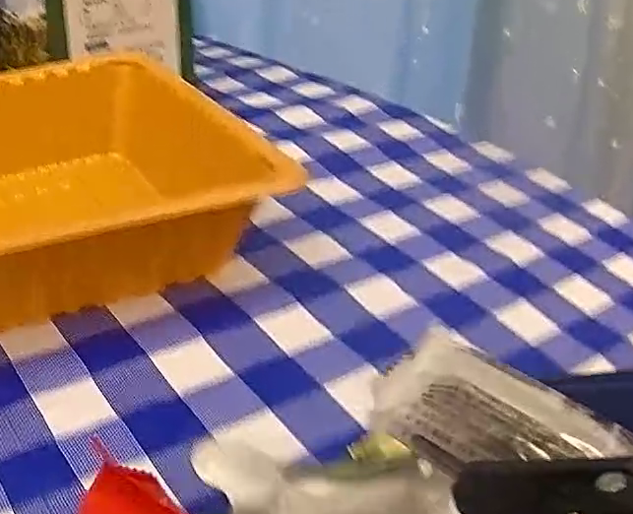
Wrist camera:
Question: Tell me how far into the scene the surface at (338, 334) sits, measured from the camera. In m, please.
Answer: 0.349

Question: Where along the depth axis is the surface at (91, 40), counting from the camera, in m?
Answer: 0.520

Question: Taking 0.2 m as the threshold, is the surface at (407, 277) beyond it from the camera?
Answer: Yes

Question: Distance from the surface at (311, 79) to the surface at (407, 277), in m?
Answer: 0.338

